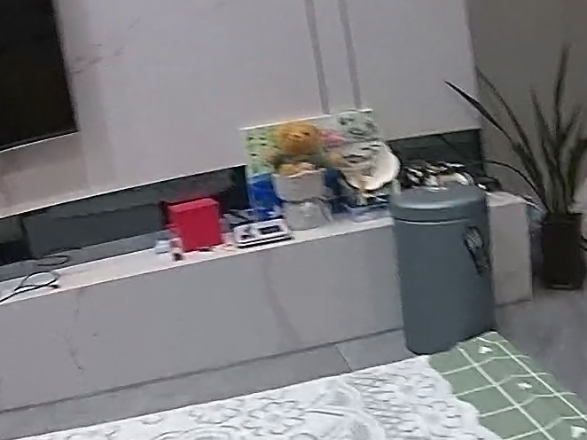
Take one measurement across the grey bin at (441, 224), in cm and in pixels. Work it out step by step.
Real size ~ 23.5 cm
Edges: (398, 273), (490, 264)
Size in pixels = sqrt((490 - 398)**2 + (273 - 264)**2) = 92 px
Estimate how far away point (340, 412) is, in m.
0.654
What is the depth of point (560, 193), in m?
1.878
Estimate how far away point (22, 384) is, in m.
1.714
